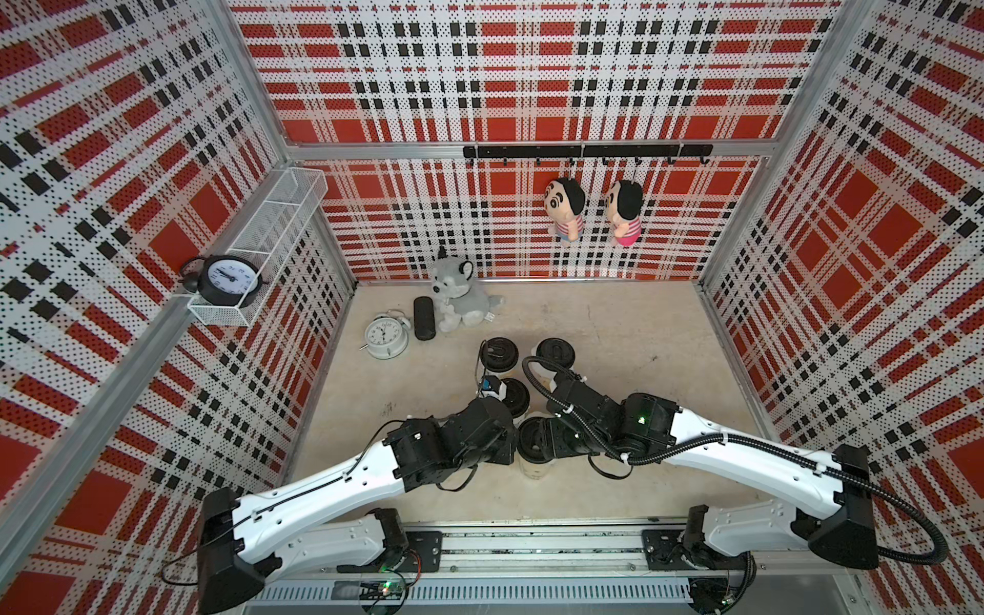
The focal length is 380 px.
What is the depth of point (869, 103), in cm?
70.3
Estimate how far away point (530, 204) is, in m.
1.07
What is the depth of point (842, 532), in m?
0.40
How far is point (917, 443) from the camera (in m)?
0.63
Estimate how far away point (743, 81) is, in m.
0.82
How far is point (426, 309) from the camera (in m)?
1.15
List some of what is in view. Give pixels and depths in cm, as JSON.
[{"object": "far right paper cup", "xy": [532, 471], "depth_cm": 85.6}, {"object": "black glasses case", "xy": [424, 307], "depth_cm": 115.1}, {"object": "grey husky plush toy", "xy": [460, 301], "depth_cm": 104.6}, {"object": "aluminium base rail", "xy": [451, 570], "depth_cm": 73.0}, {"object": "white alarm clock", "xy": [387, 337], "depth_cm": 104.7}, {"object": "hanging doll blue shorts", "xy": [564, 197], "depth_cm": 93.0}]
